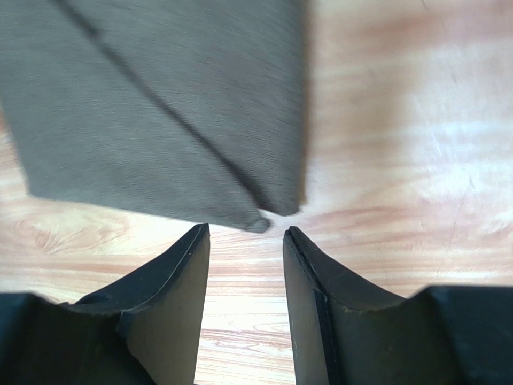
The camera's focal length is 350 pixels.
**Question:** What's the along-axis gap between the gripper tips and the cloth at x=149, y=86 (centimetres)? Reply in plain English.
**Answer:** The cloth is 10.1 centimeters ahead.

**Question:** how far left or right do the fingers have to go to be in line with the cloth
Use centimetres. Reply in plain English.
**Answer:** About 5.8 centimeters left.

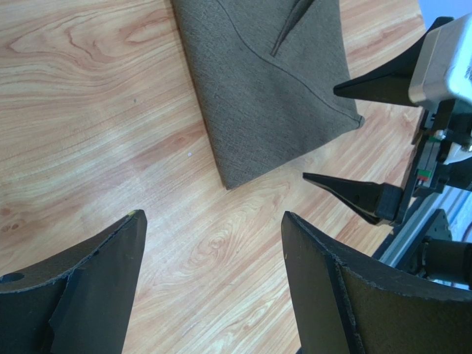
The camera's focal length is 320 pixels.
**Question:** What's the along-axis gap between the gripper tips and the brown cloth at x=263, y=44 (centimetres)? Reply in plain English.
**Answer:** The brown cloth is 24.6 centimeters ahead.

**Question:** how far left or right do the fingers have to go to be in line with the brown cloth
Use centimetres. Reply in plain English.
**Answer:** About 5.0 centimeters right.

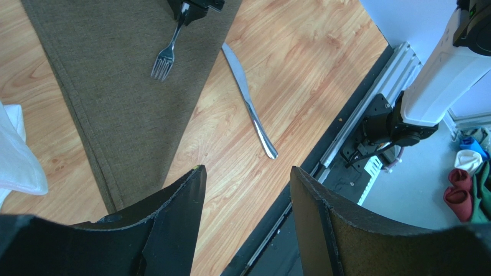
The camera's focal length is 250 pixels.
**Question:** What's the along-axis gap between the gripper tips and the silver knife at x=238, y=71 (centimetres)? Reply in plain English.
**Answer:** The silver knife is 29.2 centimeters ahead.

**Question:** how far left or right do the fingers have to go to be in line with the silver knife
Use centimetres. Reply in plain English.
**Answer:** About 2.1 centimeters left.

